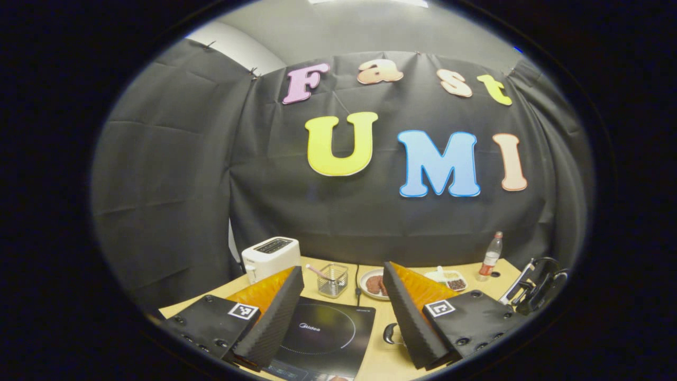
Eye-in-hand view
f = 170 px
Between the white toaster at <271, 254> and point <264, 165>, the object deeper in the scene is point <264, 165>.
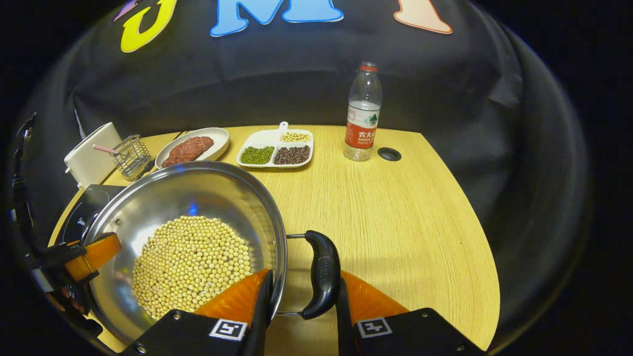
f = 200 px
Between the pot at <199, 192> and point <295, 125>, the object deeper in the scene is point <295, 125>.
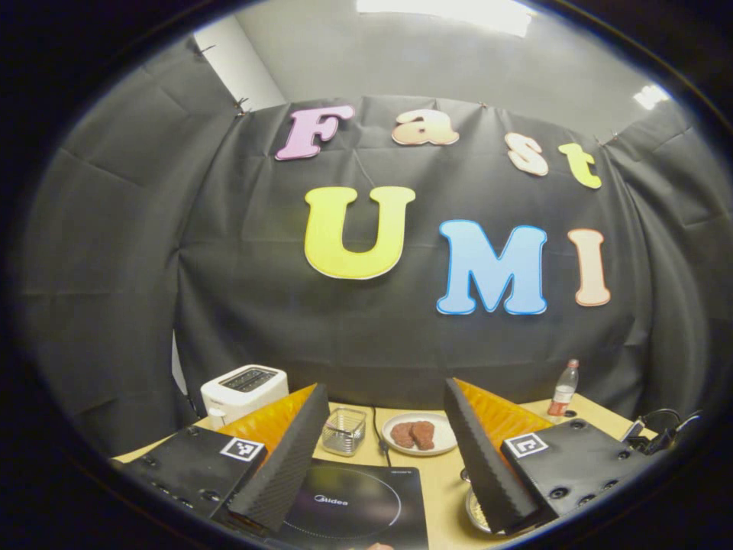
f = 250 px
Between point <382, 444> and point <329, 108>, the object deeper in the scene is point <329, 108>.
